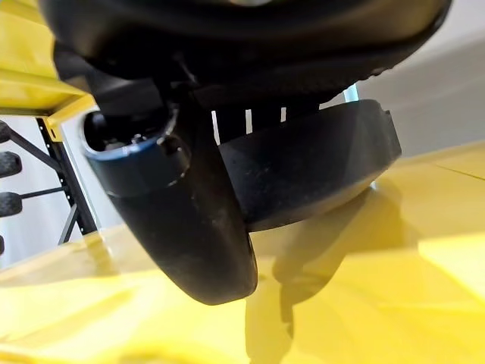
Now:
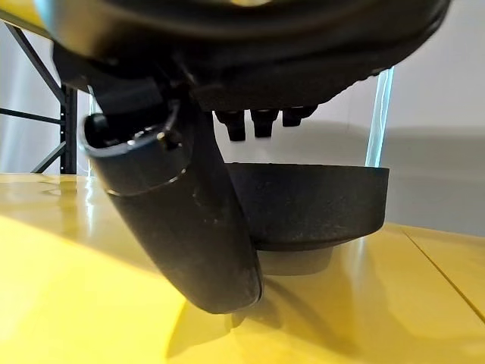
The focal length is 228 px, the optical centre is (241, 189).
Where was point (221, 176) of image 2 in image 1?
on the gripper
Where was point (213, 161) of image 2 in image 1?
on the gripper
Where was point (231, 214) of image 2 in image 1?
on the gripper
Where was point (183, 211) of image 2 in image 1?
on the gripper
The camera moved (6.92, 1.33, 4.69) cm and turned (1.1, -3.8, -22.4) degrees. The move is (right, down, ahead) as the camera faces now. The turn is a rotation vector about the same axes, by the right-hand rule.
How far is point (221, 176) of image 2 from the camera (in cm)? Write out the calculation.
Same point in image 1: it moves with the camera, so can't triangulate
Estimated depth ≈ 6.5 cm
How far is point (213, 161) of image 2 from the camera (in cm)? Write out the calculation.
Same point in image 1: it moves with the camera, so can't triangulate
Estimated depth ≈ 6.2 cm
